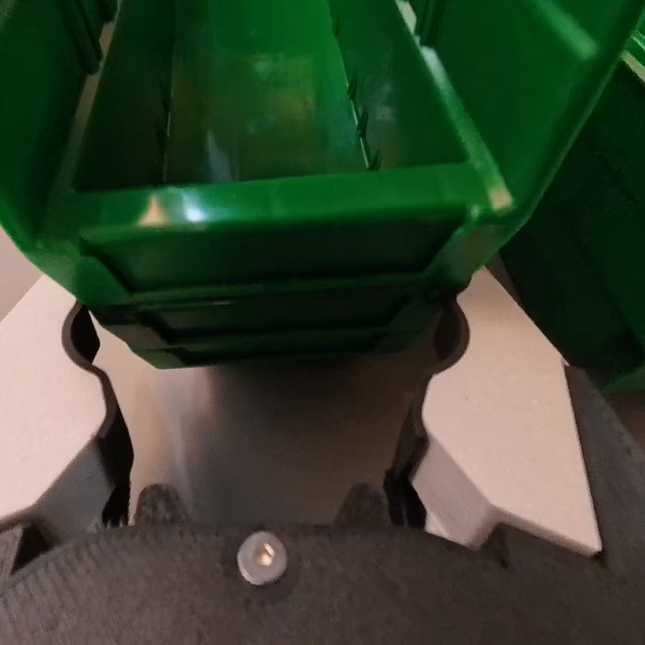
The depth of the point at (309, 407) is 17 cm.
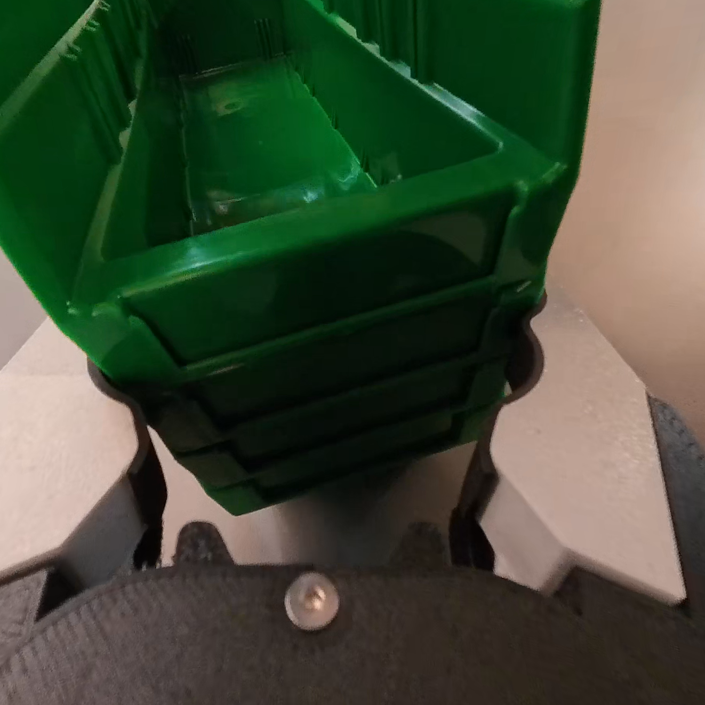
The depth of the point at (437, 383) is 12 cm.
